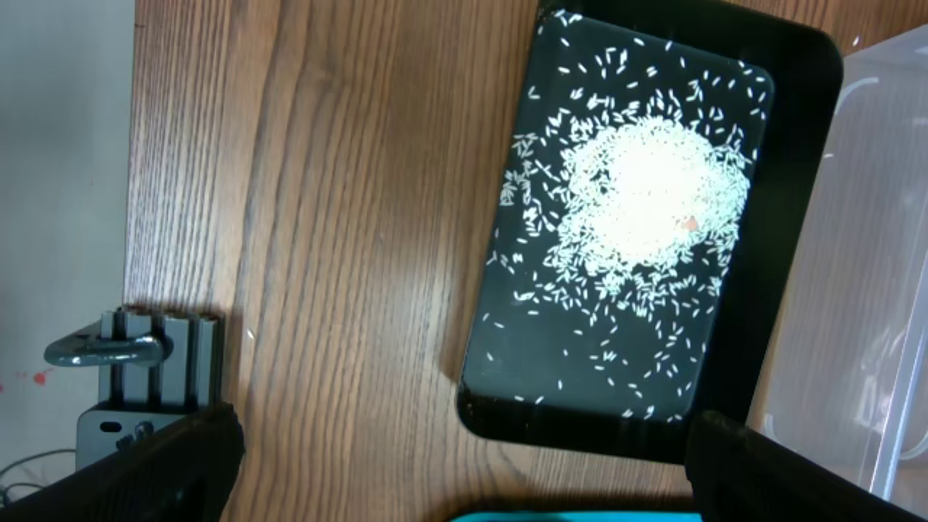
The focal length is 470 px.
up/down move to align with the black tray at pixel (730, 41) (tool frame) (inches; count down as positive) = -2.7
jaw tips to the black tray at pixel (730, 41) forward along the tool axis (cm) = 24.7
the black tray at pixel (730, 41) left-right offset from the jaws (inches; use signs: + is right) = 6.4
